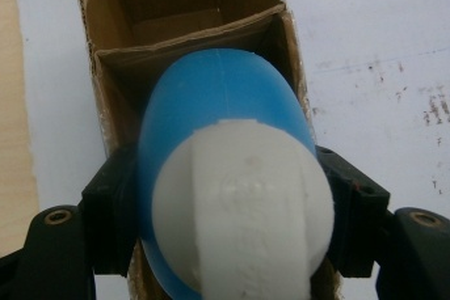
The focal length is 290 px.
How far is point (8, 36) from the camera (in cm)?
33.0
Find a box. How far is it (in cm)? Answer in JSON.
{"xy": [151, 22], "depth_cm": 30.0}
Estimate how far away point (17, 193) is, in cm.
32.0
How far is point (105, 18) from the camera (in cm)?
17.6
